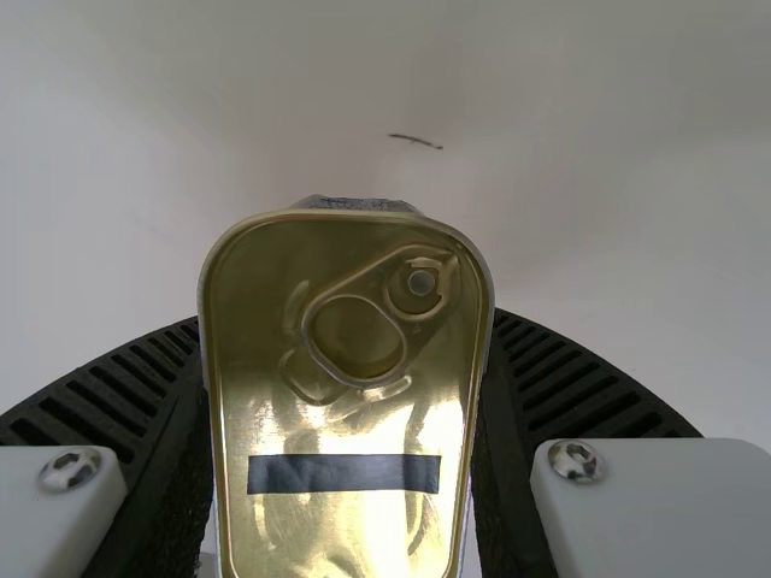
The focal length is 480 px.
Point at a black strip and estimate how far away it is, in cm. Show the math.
Position in the image: (290, 472)
Endpoints: (248, 474), (438, 473)
Size in the image = √((438 − 248)² + (474 − 473)²) = 190 px
Physical size ≈ 3.7 cm
Depth = focal length × physical size ÷ size in the image = 480 × 3.7 ÷ 190 = 9.3 cm
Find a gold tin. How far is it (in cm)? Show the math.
Position in the image: (346, 319)
Endpoints: (210, 393), (477, 393)
Size in the image = 477 − 210 = 267 px
Physical size ≈ 5.1 cm
Depth = focal length × physical size ÷ size in the image = 480 × 5.1 ÷ 267 = 9.2 cm
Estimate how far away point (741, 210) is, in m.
0.194
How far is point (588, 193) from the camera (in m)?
0.198
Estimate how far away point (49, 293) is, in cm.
23.2
